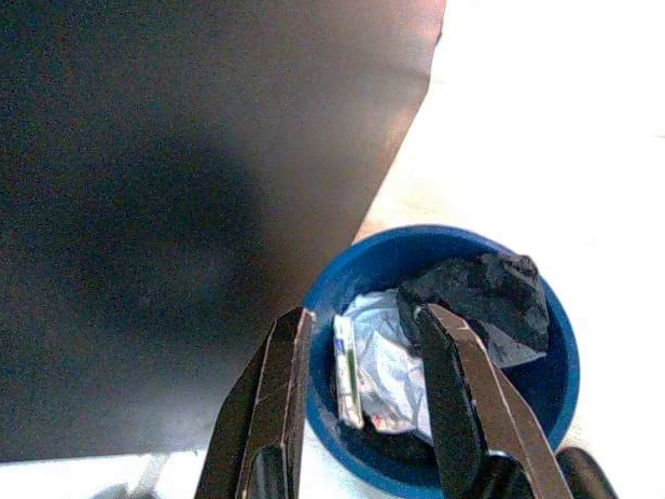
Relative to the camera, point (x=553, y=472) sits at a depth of 7 centimeters.
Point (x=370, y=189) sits 78 centimeters from the camera.
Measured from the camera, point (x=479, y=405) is 8 centimeters away.
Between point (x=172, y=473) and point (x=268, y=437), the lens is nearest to point (x=268, y=437).
